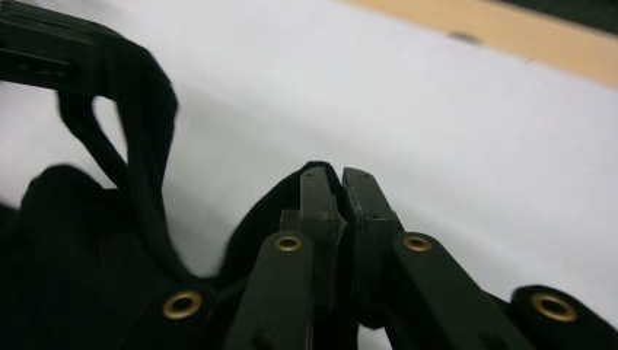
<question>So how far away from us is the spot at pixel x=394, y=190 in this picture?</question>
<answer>Looks like 21 centimeters.</answer>
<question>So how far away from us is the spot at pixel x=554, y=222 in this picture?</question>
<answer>Looks like 20 centimeters.</answer>
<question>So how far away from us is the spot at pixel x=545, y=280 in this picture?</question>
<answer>Looks like 18 centimeters.</answer>
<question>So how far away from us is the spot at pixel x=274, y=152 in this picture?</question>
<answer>Looks like 23 centimeters.</answer>
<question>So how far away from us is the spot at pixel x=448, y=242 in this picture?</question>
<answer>Looks like 20 centimeters.</answer>
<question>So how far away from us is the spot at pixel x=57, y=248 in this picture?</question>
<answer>Looks like 20 centimeters.</answer>
